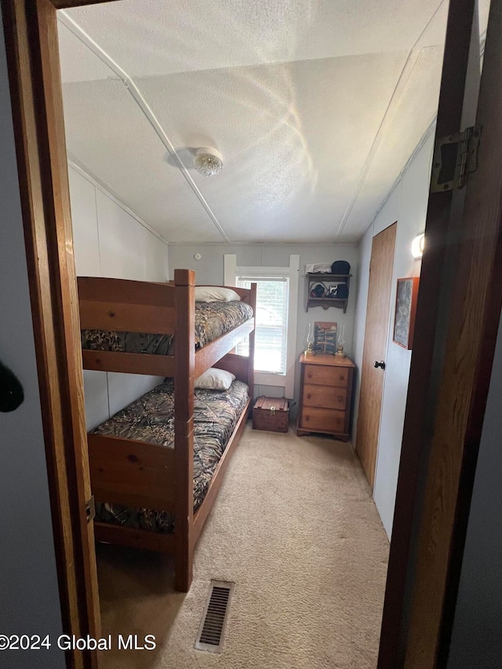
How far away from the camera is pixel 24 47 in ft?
1.71

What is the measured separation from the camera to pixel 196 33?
0.96 m

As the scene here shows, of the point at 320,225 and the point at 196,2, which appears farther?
the point at 320,225

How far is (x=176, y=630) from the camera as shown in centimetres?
129

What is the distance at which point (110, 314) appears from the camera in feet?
4.20

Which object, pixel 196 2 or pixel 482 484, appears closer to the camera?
pixel 482 484

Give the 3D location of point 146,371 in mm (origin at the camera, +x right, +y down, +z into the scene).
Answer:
(-523, 185, 1348)

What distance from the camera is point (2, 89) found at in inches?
20.6

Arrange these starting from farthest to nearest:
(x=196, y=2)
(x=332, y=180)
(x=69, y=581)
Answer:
1. (x=332, y=180)
2. (x=196, y=2)
3. (x=69, y=581)

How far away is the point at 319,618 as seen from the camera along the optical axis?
1356 mm

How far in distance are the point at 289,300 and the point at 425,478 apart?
2.81m

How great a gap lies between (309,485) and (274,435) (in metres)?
0.84

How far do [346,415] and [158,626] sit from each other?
2.27 metres

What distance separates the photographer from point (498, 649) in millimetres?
496

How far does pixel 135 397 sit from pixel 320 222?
2524 millimetres

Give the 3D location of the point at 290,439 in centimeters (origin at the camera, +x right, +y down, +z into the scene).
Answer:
(45, 117, 304)

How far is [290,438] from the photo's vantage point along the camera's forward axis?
3055mm

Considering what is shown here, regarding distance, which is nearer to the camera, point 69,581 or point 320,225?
point 69,581

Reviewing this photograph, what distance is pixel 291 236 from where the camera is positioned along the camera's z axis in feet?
9.86

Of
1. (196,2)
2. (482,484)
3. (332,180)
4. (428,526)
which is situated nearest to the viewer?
(482,484)

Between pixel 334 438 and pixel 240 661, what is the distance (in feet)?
6.94

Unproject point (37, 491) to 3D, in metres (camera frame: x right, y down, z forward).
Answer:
(-0.52, 0.38, 0.66)

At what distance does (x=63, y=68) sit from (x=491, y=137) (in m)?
1.57
